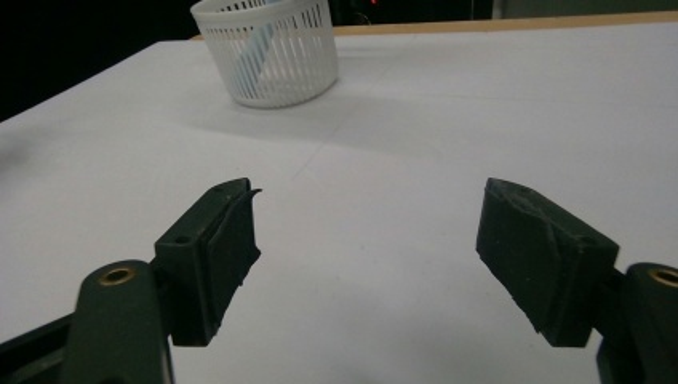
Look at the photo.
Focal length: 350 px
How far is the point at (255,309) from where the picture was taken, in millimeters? That's 179 mm.
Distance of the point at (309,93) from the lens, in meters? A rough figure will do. Looks like 0.34 m.
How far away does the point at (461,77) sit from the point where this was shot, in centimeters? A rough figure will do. Looks like 32 cm.
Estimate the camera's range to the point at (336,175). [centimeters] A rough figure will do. I'd say 25 cm.
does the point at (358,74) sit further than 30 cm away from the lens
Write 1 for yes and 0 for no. 1
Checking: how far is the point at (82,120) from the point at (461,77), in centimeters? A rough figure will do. 45 cm or so.
